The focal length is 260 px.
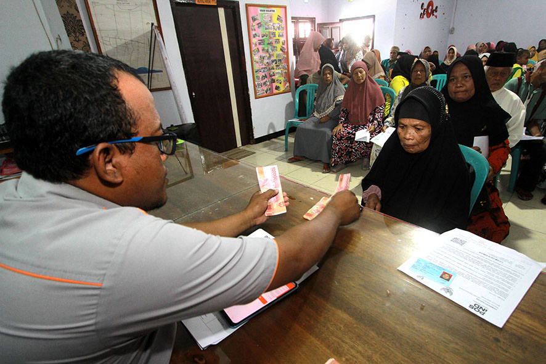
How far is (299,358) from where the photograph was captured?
1.92 ft

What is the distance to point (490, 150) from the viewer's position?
210 cm

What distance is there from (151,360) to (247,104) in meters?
4.43

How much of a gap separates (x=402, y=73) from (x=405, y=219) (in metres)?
3.68

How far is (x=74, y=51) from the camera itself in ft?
1.77

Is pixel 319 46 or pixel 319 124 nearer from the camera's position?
pixel 319 124

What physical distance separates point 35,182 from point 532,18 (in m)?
12.5

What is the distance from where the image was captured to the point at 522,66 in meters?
5.45

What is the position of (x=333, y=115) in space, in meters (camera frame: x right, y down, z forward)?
(0.93, -1.03, 4.02)

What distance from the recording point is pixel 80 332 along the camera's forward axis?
42cm

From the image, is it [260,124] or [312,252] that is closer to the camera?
[312,252]

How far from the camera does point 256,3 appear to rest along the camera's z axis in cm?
416

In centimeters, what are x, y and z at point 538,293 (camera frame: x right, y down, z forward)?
(71, 30, 69)

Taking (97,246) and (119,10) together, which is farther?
(119,10)

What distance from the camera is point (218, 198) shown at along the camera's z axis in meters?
1.35

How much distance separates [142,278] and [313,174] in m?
3.31

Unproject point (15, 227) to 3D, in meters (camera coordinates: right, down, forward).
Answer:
(-0.45, 0.08, 0.45)

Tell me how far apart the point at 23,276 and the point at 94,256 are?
0.11 meters

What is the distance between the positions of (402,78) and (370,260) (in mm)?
4183

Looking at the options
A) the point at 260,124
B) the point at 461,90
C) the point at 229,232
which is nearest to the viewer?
the point at 229,232

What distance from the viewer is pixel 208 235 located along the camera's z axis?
20.6 inches

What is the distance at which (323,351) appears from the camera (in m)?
0.60

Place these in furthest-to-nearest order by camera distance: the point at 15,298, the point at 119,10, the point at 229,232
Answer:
the point at 119,10 → the point at 229,232 → the point at 15,298
